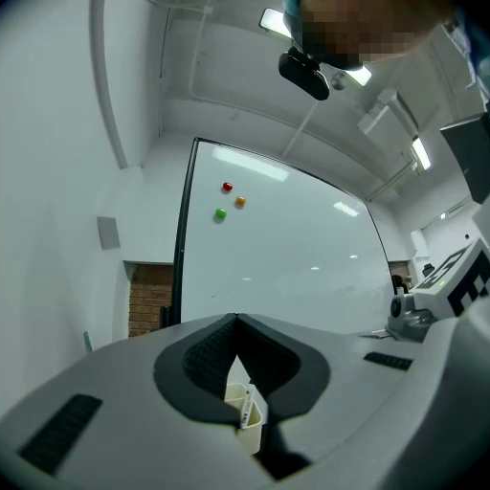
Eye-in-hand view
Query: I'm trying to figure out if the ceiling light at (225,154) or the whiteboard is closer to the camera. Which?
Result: The whiteboard
